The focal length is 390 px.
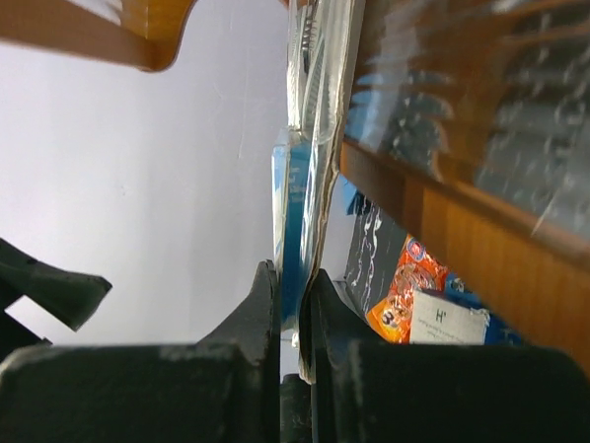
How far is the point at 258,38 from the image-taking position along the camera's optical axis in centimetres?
62.5

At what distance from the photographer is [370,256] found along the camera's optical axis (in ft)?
1.95

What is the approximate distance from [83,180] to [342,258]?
19.35 inches

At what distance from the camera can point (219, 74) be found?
0.64 m

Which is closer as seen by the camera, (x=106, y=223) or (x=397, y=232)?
(x=397, y=232)

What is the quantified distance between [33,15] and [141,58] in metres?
0.14

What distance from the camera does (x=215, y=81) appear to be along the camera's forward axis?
0.64 meters

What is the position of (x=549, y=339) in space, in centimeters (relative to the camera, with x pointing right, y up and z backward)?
(4.8, -2.2, -7.1)

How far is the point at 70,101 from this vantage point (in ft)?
2.06

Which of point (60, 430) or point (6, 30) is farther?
point (6, 30)

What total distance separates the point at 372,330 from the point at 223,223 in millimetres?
660

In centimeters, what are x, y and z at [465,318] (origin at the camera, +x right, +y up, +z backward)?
(13.0, -7.4, -29.1)

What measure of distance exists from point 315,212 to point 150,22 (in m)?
0.24

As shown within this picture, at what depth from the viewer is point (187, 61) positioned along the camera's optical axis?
0.63 metres

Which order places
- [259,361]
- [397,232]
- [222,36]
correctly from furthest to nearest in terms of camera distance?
1. [222,36]
2. [397,232]
3. [259,361]

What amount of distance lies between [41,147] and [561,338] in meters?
0.76

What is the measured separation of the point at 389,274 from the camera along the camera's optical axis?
1.711 ft

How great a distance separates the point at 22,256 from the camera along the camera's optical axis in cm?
31.2

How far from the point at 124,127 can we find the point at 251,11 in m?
0.28

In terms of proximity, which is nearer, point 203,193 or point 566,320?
point 566,320

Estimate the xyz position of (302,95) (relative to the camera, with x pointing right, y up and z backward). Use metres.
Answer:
(0.002, 0.035, -0.107)

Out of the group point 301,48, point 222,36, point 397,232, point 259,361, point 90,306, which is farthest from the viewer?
point 222,36

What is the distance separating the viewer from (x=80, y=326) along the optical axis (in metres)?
0.31
